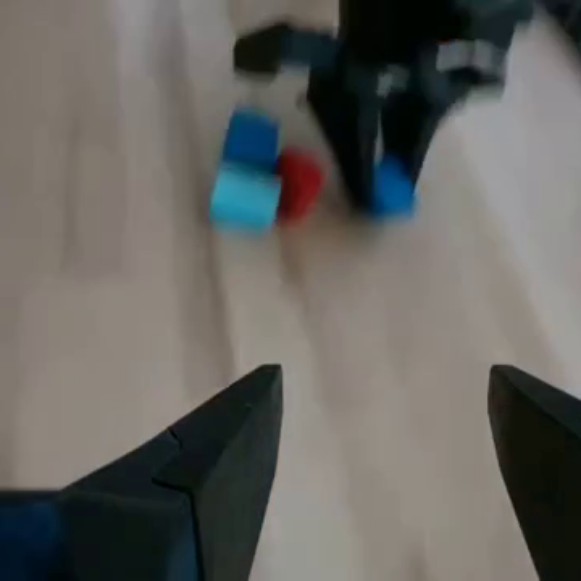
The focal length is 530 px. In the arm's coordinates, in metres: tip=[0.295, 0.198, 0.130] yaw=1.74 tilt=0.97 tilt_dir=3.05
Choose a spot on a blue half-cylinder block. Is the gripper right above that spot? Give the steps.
Blue half-cylinder block: pixel (394, 188)
Going straight down, the gripper lands at: (236, 507)
Error right in the image ≈ 0.078 m
Error up in the image ≈ 0.196 m
Image right, in the arm's axes = (cos(yaw), sin(yaw)) = (cos(1.74), sin(1.74)) = (-0.168, 0.986)
Image up, in the arm's axes = (-sin(yaw), cos(yaw)) = (-0.986, -0.168)
Move = error right × image right + error up × image up = 0.078 × (-0.168, 0.986) + 0.196 × (-0.986, -0.168) = (-0.206, 0.044) m
New position = tip + move = (0.295, 0.198) + (-0.206, 0.044) = (0.089, 0.242) m
Distance to move = √((-0.206)² + 0.044²) = 0.211 m
Lined up (within 0.02 m)? 0.211 ≥ 0.02, so no
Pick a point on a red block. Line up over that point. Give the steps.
Red block: pixel (302, 175)
Going straight down, the gripper lands at: (236, 507)
Error right in the image ≈ 0.017 m
Error up in the image ≈ 0.187 m
Image right, in the arm's axes = (cos(yaw), sin(yaw)) = (cos(1.74), sin(1.74)) = (-0.168, 0.986)
Image up, in the arm's axes = (-sin(yaw), cos(yaw)) = (-0.986, -0.168)
Move = error right × image right + error up × image up = 0.017 × (-0.168, 0.986) + 0.187 × (-0.986, -0.168) = (-0.187, -0.015) m
New position = tip + move = (0.295, 0.198) + (-0.187, -0.015) = (0.108, 0.183) m
Distance to move = √((-0.187)² + (-0.015)²) = 0.188 m
Lined up already (within 0.02 m)? 0.188 ≥ 0.02, so no
